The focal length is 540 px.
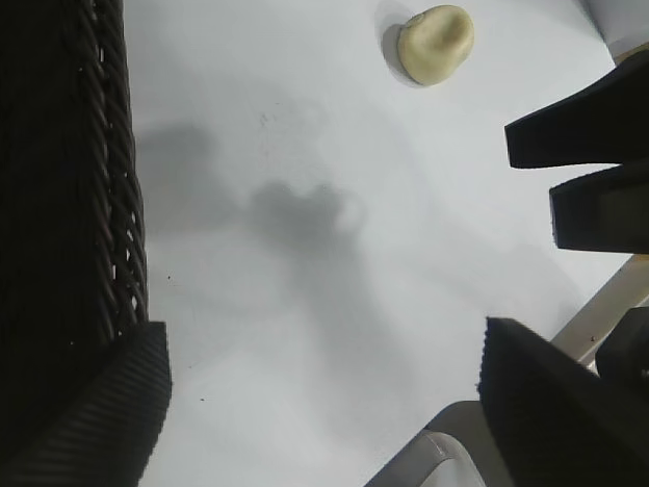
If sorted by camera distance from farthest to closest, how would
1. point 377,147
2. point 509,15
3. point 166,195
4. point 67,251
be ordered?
point 509,15 → point 377,147 → point 166,195 → point 67,251

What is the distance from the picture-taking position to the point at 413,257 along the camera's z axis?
1.313ft

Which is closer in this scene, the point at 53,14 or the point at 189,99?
the point at 53,14

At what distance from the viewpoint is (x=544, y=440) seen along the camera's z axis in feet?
0.328

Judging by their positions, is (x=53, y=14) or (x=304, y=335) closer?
(x=53, y=14)

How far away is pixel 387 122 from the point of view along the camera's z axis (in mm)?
411

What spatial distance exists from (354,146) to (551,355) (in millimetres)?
303

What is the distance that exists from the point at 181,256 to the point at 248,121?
0.101 metres

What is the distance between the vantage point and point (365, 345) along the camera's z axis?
36.7 centimetres

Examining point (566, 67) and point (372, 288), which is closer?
point (372, 288)

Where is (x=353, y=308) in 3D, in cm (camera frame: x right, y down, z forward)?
(2.0, 4.4, 36.7)

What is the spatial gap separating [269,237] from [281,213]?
0.019m

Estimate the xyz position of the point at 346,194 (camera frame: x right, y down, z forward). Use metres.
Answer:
(0.016, -0.035, 0.381)

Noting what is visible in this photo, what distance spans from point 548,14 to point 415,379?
0.404 m

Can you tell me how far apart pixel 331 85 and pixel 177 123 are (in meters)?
0.121

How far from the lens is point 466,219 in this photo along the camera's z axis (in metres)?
0.434

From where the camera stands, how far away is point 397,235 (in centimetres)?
39.6

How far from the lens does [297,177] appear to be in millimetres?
365

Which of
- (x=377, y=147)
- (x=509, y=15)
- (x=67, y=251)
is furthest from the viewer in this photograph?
(x=509, y=15)

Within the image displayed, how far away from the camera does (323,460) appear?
1.105 feet

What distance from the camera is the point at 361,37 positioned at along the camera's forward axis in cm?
41.5

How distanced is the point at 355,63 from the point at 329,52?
0.90 inches

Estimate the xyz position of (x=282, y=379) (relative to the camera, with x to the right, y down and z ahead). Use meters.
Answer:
(-0.026, 0.083, 0.333)
